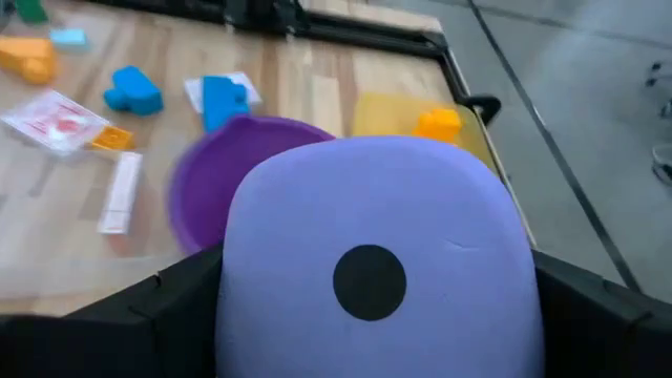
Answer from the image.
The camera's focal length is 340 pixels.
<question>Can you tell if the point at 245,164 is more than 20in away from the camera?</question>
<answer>No</answer>
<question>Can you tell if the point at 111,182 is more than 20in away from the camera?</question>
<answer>No</answer>
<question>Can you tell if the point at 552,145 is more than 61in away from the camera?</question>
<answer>Yes</answer>
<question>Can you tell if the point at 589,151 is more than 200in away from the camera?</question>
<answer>No</answer>
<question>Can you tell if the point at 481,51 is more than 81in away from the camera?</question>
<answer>Yes</answer>
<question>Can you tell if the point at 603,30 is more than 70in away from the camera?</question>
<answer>Yes</answer>
